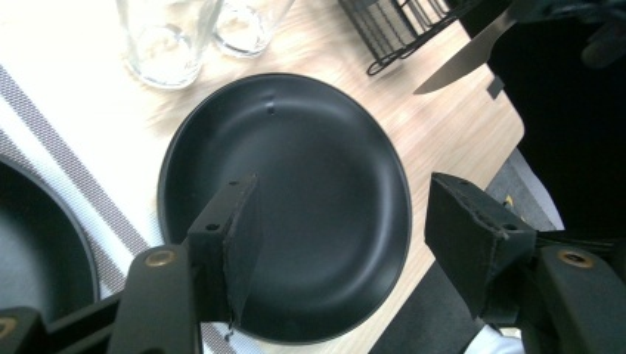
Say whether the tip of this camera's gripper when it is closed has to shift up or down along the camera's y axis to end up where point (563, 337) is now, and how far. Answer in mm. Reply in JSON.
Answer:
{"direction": "down", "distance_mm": 18}

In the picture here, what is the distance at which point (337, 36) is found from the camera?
359mm

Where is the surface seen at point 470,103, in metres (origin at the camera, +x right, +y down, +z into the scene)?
(0.220, -0.104, 0.448)

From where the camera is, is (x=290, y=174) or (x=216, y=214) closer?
(x=216, y=214)

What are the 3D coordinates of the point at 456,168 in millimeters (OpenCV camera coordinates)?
(180, -11, 402)

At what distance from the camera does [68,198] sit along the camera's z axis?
0.689 feet

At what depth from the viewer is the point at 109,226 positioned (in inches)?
8.55

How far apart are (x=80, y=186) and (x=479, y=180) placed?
16.76 inches

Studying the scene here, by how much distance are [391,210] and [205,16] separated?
21.5 centimetres

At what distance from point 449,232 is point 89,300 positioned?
0.653ft

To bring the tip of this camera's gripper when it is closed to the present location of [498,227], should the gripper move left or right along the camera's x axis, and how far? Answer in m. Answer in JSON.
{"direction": "right", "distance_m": 0.031}

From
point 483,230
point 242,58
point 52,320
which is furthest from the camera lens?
point 242,58

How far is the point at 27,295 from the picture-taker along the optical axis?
0.600ft

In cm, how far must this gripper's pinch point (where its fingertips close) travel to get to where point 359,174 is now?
19.0

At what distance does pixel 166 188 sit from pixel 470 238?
7.28 inches

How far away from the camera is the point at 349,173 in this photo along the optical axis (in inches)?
11.68

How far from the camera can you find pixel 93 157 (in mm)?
222

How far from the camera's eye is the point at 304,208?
27.2 centimetres

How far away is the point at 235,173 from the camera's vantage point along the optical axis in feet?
0.819

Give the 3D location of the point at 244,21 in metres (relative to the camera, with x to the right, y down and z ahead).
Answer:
(-0.054, -0.122, 0.249)

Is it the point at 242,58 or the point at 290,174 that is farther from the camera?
the point at 242,58

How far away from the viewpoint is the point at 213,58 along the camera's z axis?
11.11 inches

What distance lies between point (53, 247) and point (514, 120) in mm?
573

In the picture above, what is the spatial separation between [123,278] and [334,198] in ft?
0.559

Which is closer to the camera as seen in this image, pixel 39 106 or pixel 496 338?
pixel 39 106

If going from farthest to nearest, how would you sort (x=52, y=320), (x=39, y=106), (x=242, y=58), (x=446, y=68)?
(x=242, y=58) → (x=446, y=68) → (x=39, y=106) → (x=52, y=320)

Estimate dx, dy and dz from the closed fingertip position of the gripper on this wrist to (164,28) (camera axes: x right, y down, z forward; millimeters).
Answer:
(-97, -94, 72)
